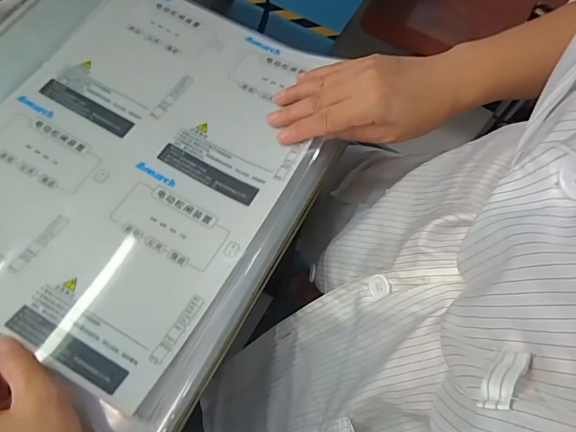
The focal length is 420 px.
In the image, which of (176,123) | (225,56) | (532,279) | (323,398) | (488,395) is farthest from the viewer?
(225,56)

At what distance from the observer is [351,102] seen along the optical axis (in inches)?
13.92

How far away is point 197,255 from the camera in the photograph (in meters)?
0.340

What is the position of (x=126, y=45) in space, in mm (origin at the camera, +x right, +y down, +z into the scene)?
(-164, -169, 441)

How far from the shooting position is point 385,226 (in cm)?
34.9

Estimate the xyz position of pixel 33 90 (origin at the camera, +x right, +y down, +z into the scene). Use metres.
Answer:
(-0.242, -0.117, 0.408)

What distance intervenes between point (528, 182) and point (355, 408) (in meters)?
0.198

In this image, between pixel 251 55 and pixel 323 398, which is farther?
pixel 251 55

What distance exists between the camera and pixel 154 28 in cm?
45.3

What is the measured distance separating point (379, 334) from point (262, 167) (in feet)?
0.576

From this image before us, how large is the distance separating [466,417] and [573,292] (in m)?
0.065

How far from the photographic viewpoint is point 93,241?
0.339 meters

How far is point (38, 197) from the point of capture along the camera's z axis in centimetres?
35.2

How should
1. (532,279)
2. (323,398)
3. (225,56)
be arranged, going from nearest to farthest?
1. (532,279)
2. (323,398)
3. (225,56)

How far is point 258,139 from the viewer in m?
0.390

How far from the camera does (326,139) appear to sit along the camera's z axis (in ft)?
1.237

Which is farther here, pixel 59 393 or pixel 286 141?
pixel 286 141

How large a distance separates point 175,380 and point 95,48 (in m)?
0.336

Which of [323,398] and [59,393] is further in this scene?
[323,398]

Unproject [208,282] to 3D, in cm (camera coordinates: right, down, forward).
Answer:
(-6.4, 5.5, 32.9)

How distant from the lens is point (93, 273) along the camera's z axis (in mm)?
324

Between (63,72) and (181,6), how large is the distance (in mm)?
142

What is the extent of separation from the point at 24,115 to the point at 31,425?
0.285 m
